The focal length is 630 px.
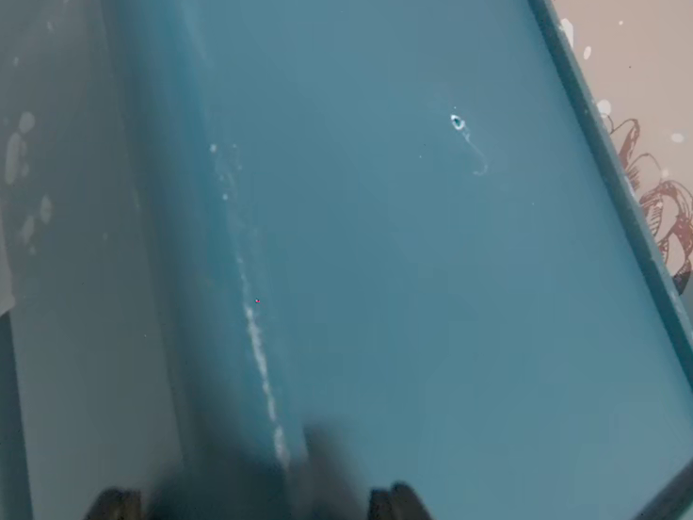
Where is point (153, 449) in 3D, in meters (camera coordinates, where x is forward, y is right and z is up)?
(0.087, -0.027, -0.023)

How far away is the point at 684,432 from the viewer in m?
0.203

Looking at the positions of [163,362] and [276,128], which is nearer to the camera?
[163,362]

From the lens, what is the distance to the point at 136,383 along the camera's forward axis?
8.9 cm

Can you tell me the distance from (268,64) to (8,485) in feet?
0.310

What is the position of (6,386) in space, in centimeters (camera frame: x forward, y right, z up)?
(12.6, -7.0, -2.4)

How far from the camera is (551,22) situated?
0.738ft

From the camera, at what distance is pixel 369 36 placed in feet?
0.491

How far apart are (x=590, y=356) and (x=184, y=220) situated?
0.128 metres

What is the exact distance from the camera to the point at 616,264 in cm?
20.8

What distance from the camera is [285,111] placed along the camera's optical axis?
11.9cm

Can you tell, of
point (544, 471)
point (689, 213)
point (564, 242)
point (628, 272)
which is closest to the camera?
point (544, 471)

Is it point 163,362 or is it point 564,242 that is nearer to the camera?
point 163,362

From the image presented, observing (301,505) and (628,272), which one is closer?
(301,505)

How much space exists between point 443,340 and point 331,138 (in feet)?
0.144

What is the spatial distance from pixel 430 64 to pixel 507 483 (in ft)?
0.308

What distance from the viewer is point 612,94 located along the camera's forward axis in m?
0.778

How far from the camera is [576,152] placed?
215mm

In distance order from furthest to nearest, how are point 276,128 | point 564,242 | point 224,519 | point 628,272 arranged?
point 628,272 → point 564,242 → point 276,128 → point 224,519

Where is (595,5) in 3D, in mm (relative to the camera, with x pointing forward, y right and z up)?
(779, 296, 293)

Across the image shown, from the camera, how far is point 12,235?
0.120m

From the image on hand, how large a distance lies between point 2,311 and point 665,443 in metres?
0.173

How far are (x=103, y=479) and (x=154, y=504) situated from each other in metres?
0.015
